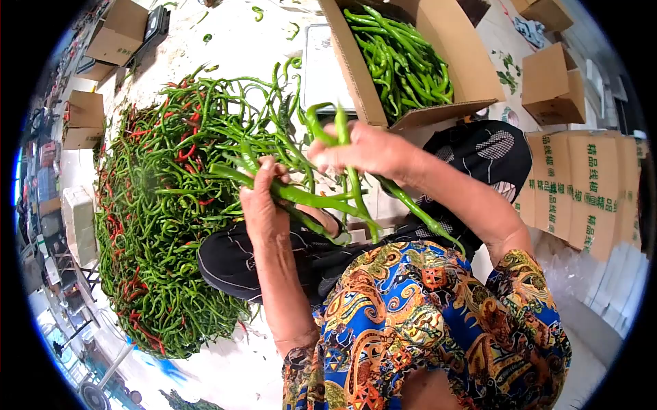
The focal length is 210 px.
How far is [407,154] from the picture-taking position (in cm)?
22.7

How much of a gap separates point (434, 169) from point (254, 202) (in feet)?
0.755

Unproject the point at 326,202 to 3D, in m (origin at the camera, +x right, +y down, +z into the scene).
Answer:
(-0.013, -0.007, 0.317)

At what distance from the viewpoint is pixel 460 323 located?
184 mm

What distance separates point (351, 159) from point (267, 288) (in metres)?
0.227

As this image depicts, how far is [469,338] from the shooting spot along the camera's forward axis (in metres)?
0.159

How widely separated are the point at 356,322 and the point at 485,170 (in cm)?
32.6

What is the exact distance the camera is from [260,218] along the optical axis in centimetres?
26.7

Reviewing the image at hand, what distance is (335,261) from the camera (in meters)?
0.385

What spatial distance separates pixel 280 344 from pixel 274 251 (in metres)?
0.180

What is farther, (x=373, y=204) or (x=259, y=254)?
(x=373, y=204)

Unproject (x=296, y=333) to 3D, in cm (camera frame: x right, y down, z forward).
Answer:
(-6.7, 21.9, 31.0)

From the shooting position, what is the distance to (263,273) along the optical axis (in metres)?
0.288

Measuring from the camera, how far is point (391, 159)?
0.228m

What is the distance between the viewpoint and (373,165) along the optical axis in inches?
9.32

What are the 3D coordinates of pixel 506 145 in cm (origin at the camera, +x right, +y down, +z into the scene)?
(27.8, -9.9, 24.4)

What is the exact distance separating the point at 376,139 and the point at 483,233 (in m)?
0.209

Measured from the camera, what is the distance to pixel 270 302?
301 millimetres

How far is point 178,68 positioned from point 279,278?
3.068 feet
